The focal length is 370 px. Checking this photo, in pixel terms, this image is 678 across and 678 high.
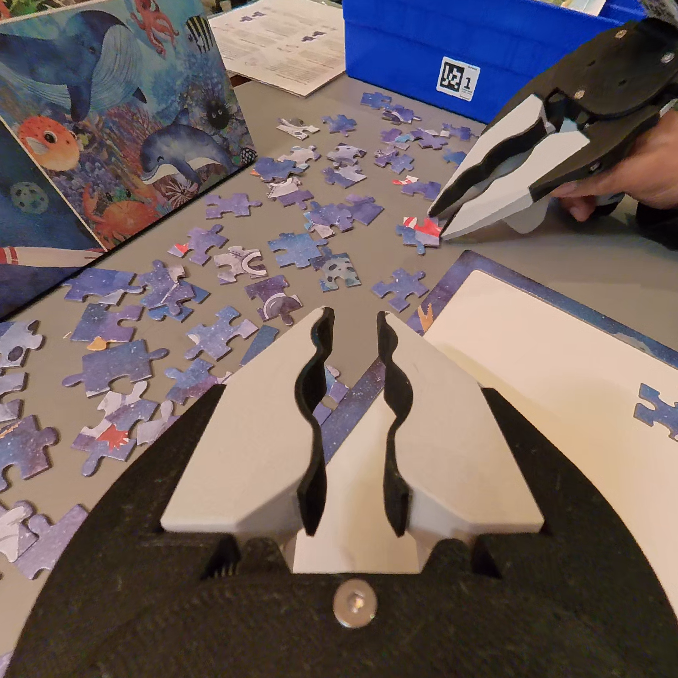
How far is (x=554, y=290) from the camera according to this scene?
25.5 cm

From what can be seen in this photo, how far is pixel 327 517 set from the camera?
0.16 m

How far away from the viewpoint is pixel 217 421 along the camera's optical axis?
86 millimetres

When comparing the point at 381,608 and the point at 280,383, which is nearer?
the point at 381,608

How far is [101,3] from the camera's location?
0.22 meters

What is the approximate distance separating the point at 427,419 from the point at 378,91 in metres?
0.45

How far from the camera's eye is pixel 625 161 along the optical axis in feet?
0.77

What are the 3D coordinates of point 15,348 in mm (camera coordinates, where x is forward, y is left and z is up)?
(210, 173, -6)

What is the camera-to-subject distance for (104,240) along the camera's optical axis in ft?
0.82

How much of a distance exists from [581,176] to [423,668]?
0.26m

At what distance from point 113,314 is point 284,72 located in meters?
0.36

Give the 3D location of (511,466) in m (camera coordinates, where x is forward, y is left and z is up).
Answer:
(0.071, -0.035, -0.026)

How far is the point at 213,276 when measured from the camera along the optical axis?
0.819 ft

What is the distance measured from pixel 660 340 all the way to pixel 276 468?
280 millimetres

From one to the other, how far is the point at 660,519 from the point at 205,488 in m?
0.21

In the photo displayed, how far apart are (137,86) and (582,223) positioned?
0.34 meters

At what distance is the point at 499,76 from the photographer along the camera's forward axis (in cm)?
36.0

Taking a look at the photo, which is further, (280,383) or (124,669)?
(280,383)

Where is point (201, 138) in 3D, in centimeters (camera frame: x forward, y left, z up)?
(28.6, 10.0, 14.7)

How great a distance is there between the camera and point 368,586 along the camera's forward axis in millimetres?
50
